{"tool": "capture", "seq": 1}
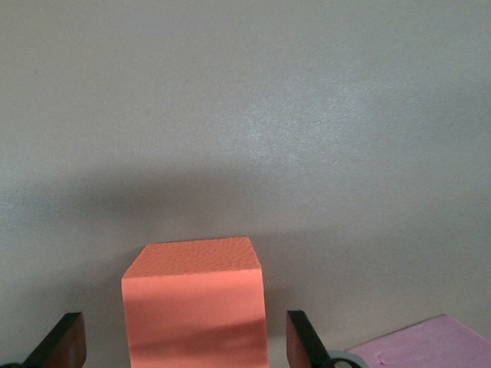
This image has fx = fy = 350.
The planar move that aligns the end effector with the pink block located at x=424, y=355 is 12.1 cm to the right and 2.7 cm down.
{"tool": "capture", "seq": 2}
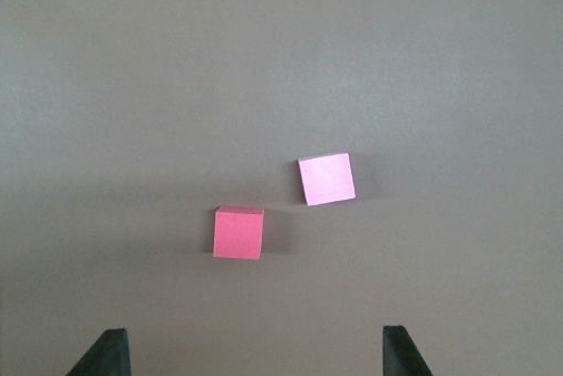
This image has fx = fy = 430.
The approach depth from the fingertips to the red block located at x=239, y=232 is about 39.1 cm.
